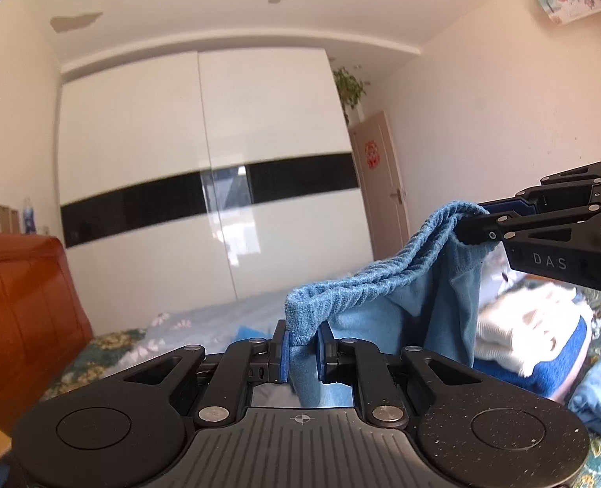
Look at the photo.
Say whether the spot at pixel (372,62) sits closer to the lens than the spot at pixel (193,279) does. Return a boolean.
false

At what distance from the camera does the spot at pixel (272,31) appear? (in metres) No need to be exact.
Roughly 1.9 meters from the viewpoint.

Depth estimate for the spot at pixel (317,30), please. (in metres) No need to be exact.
The depth is 2.0 meters.

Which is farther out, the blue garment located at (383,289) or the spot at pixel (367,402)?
My answer is the blue garment located at (383,289).

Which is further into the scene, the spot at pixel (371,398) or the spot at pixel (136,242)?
I think the spot at pixel (136,242).

